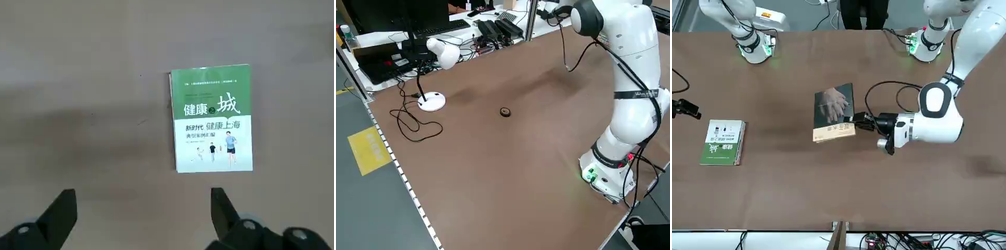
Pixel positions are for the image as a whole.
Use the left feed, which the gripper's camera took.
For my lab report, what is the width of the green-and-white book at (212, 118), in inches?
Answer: 6.9 in.
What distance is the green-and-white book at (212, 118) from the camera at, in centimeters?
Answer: 51.8 cm.
